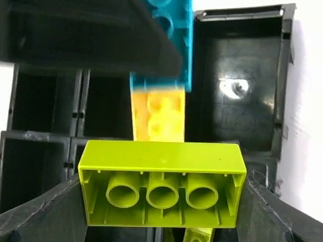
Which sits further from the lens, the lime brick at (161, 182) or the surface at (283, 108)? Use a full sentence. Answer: Checking the surface at (283, 108) against the lime brick at (161, 182), the farther from the camera turns out to be the surface at (283, 108).
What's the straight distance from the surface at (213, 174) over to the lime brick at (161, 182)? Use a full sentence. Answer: The vector from the surface at (213, 174) to the lime brick at (161, 182) has a length of 0.02 m.
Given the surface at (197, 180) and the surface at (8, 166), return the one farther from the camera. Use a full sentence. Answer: Comparing the surface at (197, 180) with the surface at (8, 166), the object at greater depth is the surface at (8, 166).
